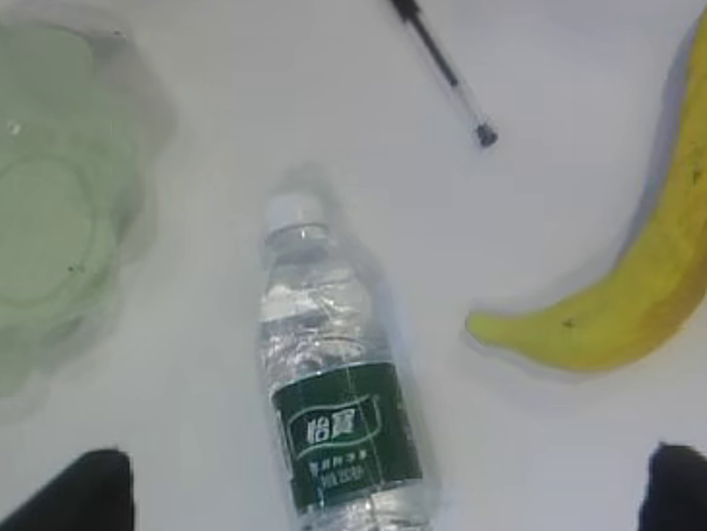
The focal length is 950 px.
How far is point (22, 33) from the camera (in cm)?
53.0
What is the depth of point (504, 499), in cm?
44.1
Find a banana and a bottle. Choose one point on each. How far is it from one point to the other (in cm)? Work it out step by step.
Banana: pixel (605, 326), depth ≈ 40.5 cm
Bottle: pixel (330, 373), depth ≈ 42.5 cm
Gap across the image ≈ 12.0 cm
Depth gap = 42.5 - 40.5 = 2.0 cm
Distance = sqrt(gap across the image^2 + depth gap^2) = sqrt(12.0^2 + 2.0^2) = 12.2 cm
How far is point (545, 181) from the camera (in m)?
0.46
